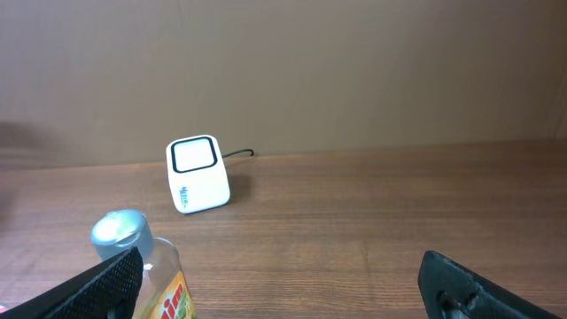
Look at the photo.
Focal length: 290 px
> Should the end effector go left or right so it's aligned with the white scanner near 199,189? Reply in plain English.
My answer: left.
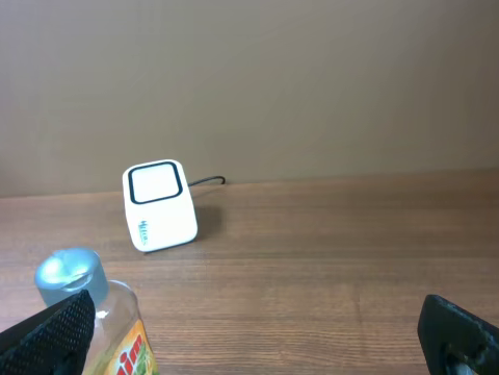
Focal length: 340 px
> Should the end effector go left or right so it's aligned with the white scanner near 161,220? Reply in plain English.
My answer: left.
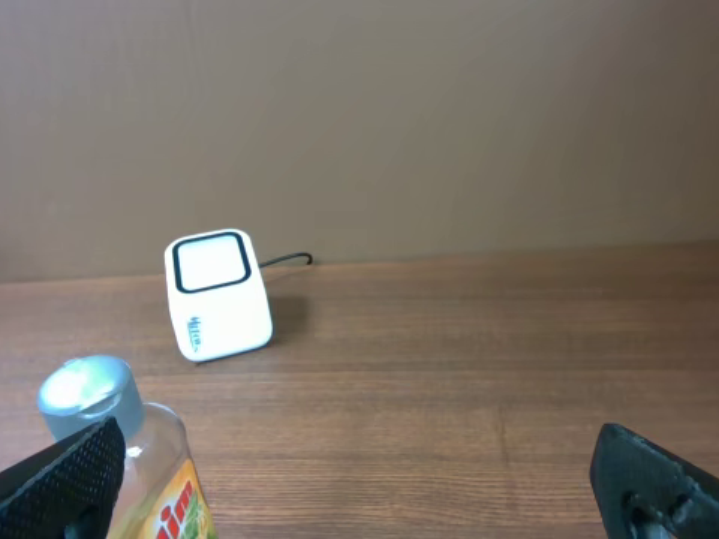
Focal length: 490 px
> Should the end effector go left or right so it's aligned with the yellow bottle near 87,391? Reply in plain English.
My answer: left.
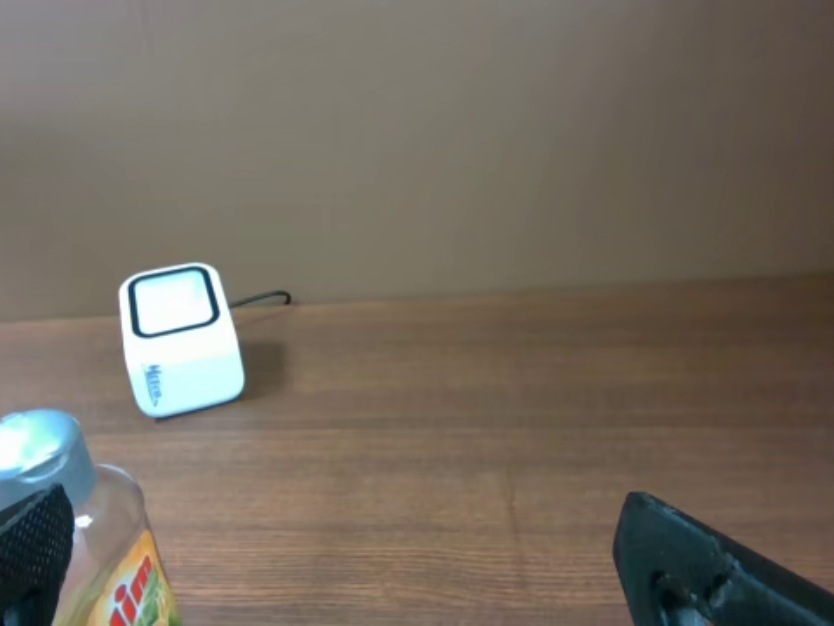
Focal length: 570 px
> Should the end effector go left or right so it's aligned with the white scanner near 185,366? Reply in plain English.
My answer: left.
